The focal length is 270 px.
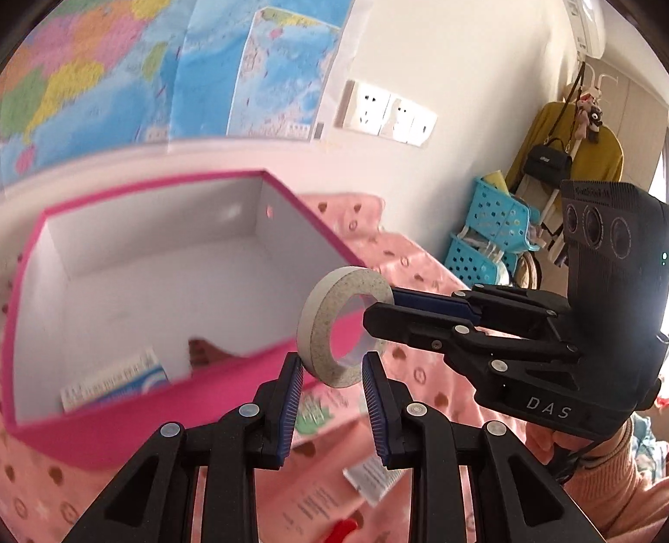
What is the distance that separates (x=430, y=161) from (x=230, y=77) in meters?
0.480

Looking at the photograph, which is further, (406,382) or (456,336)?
(406,382)

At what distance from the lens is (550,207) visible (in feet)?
2.685

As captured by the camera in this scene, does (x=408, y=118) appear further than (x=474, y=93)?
No

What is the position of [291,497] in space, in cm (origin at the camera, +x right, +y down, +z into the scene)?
(-3.0, 15.3, 13.1)

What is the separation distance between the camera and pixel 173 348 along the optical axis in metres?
0.214

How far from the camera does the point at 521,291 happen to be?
15.2 centimetres

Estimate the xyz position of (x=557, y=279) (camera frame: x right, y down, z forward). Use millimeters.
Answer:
(1132, 13, 1006)

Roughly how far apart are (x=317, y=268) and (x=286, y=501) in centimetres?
21.6

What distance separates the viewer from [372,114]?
0.394 metres

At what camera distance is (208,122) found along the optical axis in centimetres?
26.4

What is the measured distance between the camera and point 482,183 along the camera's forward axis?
723 mm

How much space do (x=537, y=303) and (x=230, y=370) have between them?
0.189 metres

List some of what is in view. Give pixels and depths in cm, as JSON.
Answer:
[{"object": "pink box", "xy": [180, 389], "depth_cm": 10.7}, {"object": "white tape roll", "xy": [319, 328], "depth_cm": 10.8}, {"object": "pink pouch", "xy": [314, 502], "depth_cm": 13.1}]

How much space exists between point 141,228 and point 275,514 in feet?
1.048

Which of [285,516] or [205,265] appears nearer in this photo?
[285,516]

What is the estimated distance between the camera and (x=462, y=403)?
0.248 m

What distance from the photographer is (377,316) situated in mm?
125
